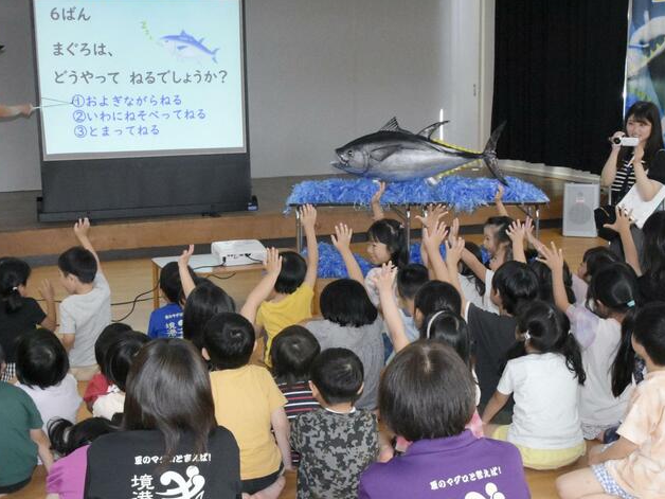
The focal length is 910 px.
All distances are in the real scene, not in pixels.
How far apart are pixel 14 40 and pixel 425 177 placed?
4.79 m

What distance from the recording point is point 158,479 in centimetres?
164

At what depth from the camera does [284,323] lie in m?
3.80

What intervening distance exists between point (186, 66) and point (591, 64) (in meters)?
3.81

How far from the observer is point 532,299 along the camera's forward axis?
3361 mm

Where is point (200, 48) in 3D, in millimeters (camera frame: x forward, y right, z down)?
(6525, -947, -1445)

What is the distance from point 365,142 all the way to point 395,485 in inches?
147

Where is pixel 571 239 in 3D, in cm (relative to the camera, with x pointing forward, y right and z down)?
(709, 184, -7)

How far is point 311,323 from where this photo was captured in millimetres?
3328

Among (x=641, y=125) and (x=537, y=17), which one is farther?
(x=537, y=17)

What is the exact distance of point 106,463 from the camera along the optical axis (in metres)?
1.65

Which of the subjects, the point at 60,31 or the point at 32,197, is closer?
the point at 60,31

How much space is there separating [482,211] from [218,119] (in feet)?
7.53

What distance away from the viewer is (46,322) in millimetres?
4020

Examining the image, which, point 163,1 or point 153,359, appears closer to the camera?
point 153,359

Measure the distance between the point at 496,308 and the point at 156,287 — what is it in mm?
1840

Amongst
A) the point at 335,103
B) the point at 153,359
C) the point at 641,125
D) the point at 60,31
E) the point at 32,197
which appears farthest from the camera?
the point at 335,103

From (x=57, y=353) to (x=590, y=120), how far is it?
256 inches

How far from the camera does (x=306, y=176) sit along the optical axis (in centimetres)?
938

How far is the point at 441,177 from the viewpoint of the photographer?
211 inches

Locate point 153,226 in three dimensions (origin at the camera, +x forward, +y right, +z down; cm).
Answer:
(655, -130, -17)

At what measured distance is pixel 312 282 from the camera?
3.93 m

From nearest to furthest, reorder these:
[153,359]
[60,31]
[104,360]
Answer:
[153,359]
[104,360]
[60,31]
